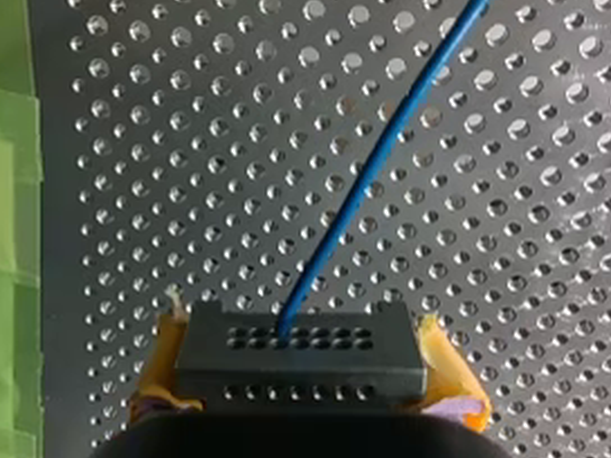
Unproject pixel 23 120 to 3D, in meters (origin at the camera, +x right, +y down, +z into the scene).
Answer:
(-0.143, -0.055, 0.342)

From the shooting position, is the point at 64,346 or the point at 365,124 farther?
the point at 64,346

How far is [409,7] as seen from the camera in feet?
0.974

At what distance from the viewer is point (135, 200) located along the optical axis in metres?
0.355

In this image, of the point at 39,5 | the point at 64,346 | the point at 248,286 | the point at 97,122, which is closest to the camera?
the point at 39,5

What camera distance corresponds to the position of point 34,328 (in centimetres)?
40.2

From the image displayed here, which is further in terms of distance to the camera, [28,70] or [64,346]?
[64,346]

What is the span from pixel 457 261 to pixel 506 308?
40mm

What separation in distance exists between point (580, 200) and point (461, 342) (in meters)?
0.100

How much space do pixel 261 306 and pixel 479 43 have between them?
0.581 ft

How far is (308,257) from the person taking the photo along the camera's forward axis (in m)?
0.358

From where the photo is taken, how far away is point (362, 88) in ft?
1.033

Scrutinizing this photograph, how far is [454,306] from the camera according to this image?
1.185 ft

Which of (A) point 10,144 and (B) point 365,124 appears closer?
(B) point 365,124

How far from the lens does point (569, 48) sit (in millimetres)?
297

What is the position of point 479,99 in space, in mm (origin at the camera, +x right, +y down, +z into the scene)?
(79, -59, 311)

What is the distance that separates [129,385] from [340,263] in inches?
6.28

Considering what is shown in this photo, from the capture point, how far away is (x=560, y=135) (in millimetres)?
319

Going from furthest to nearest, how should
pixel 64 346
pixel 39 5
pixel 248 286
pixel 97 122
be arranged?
pixel 64 346 → pixel 248 286 → pixel 97 122 → pixel 39 5

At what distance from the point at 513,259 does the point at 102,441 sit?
0.284 metres

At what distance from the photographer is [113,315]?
39.1 cm

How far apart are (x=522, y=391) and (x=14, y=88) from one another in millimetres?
314

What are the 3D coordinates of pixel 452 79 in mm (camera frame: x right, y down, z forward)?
(66, -67, 308)
